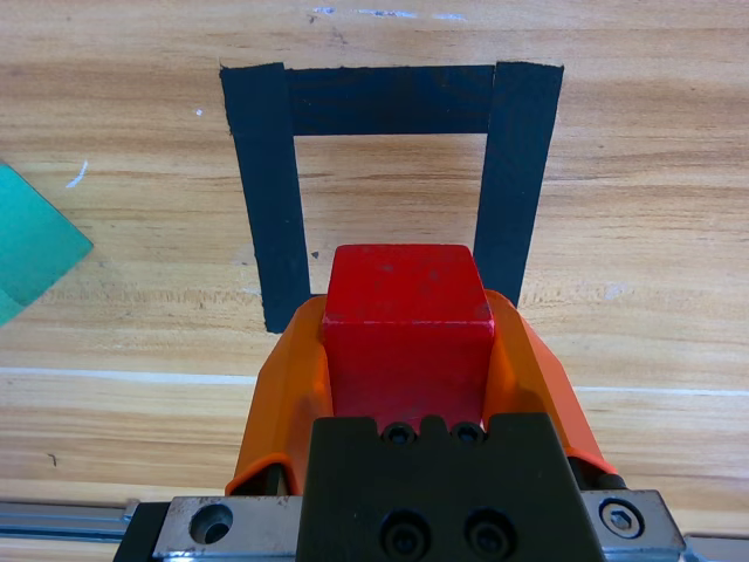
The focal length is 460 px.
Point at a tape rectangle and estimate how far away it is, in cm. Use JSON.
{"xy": [270, 199], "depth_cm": 16.2}
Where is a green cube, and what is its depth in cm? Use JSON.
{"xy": [29, 246], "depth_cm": 15.3}
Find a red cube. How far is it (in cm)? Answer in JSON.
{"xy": [406, 317], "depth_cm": 10.8}
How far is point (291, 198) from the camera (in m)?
0.16
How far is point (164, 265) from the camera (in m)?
0.18
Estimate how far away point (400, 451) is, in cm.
6.8
